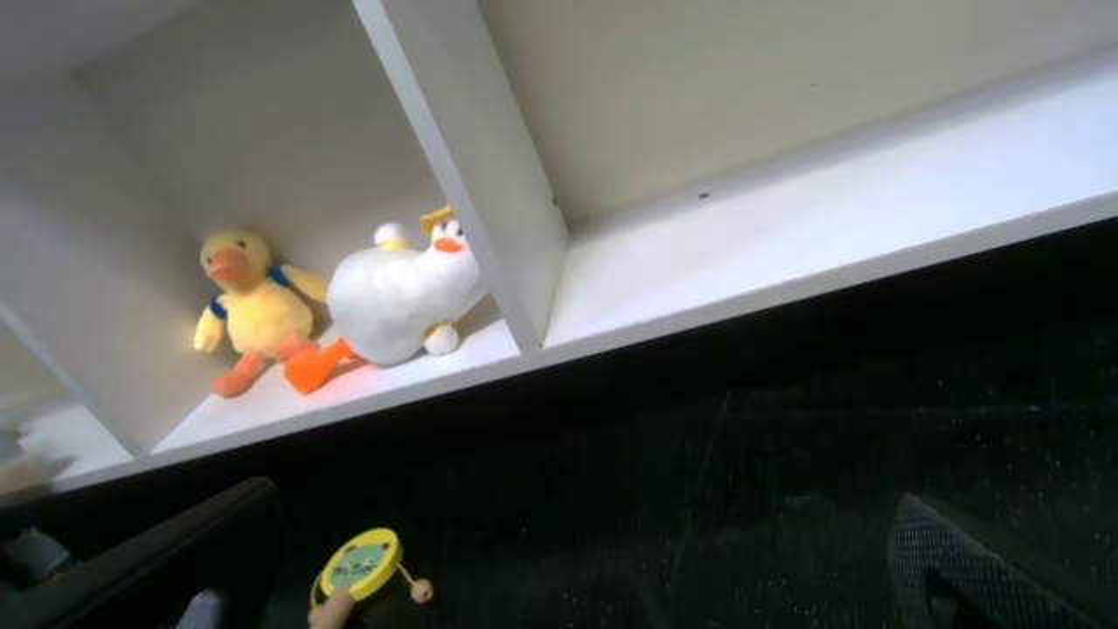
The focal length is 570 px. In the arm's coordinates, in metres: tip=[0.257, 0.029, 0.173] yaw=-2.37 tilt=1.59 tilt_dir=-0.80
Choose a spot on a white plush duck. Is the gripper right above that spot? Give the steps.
White plush duck: at (406, 290)
Spot straight below the gripper: below the picture
Offset right in the picture ≈ -0.116 m
Offset up in the picture ≈ 0.245 m
Picture right, in the arm's axes = (cos(yaw), sin(yaw)) = (cos(-2.37), sin(-2.37)) = (-0.717, -0.697)
Picture up, in the arm's axes = (-sin(yaw), cos(yaw)) = (0.697, -0.717)
Move = offset right × picture right + offset up × picture up = -0.116 × (-0.717, -0.697) + 0.245 × (0.697, -0.717) = (0.254, -0.095) m
New position = tip + move = (0.257, 0.029) + (0.254, -0.095) = (0.511, -0.066) m
Distance to move = √(0.254² + (-0.095)²) = 0.271 m
Lined up (within 0.02 m)? 0.271 ≥ 0.02, so no
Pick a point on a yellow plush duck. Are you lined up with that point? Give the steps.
Yellow plush duck: at (269, 317)
Spot straight below the gripper: below the picture
Offset right in the picture ≈ -0.265 m
Offset up in the picture ≈ 0.326 m
Picture right, in the arm's axes = (cos(yaw), sin(yaw)) = (cos(-2.37), sin(-2.37)) = (-0.717, -0.697)
Picture up, in the arm's axes = (-sin(yaw), cos(yaw)) = (0.697, -0.717)
Move = offset right × picture right + offset up × picture up = -0.265 × (-0.717, -0.697) + 0.326 × (0.697, -0.717) = (0.417, -0.049) m
New position = tip + move = (0.257, 0.029) + (0.417, -0.049) = (0.674, -0.020) m
Distance to move = √(0.417² + (-0.049)²) = 0.420 m
Lined up (within 0.02 m)? 0.420 ≥ 0.02, so no
